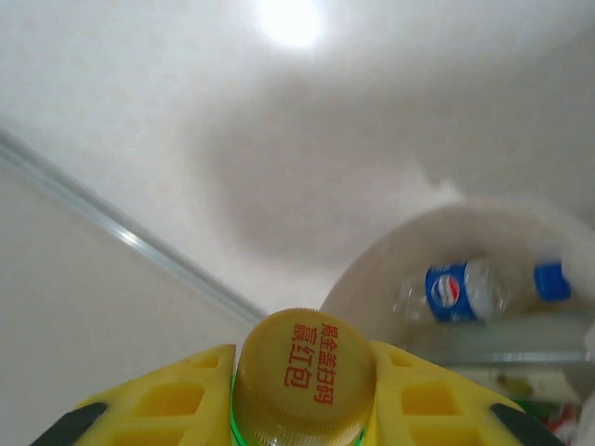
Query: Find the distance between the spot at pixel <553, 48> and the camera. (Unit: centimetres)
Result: About 40.2 centimetres from the camera.
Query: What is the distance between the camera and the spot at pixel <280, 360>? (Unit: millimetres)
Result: Approximately 76 millimetres.
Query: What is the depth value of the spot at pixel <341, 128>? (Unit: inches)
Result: It's 20.7 inches away.
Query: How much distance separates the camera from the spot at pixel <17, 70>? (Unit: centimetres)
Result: Around 57.3 centimetres.
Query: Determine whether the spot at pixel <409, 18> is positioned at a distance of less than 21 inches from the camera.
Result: Yes
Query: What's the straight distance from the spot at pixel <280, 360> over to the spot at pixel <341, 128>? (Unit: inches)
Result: Around 19.1 inches.
